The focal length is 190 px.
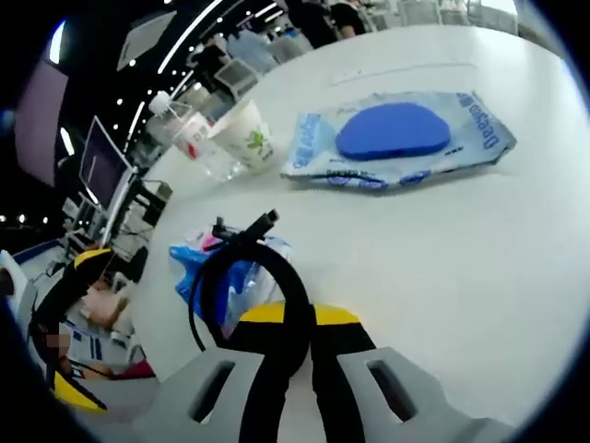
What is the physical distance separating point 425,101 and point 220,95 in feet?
9.88

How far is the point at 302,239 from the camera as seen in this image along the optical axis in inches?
6.18

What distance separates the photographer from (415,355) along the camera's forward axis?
0.238 feet

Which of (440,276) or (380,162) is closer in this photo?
(440,276)

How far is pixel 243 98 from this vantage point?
0.66 meters

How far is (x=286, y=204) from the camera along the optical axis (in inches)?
7.44

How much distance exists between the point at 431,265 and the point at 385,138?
0.362 ft

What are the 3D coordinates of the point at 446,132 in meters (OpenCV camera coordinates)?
(0.122, -0.071, 0.116)

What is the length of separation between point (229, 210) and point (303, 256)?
0.456 ft

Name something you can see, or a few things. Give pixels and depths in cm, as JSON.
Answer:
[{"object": "round white table", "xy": [461, 258], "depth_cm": 8.4}]

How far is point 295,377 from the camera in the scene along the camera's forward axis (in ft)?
0.32

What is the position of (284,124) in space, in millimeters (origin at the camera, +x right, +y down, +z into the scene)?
(-23, -154, 294)

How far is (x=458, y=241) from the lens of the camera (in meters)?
0.09

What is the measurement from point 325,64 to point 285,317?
1.918 ft

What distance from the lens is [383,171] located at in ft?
0.46

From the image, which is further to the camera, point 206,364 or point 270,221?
point 270,221

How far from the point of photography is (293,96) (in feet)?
1.18

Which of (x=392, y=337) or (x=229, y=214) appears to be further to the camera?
(x=229, y=214)
